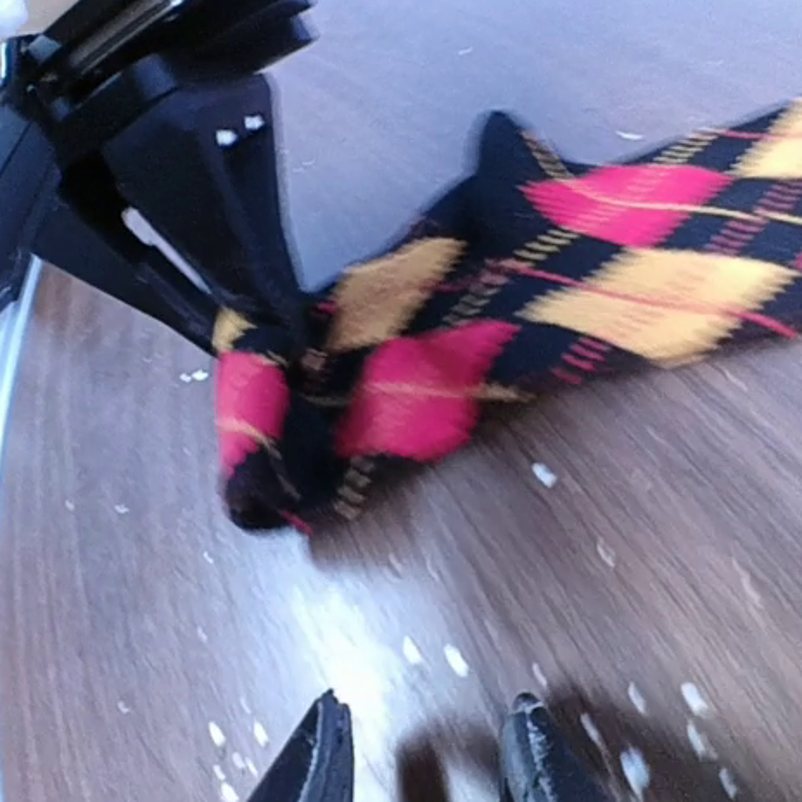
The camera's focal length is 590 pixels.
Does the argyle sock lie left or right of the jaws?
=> Right, as far as I can tell.
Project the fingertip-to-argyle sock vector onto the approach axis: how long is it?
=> Looks like 8.0cm.
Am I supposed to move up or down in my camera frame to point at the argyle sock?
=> Shift up, then it points at the argyle sock.
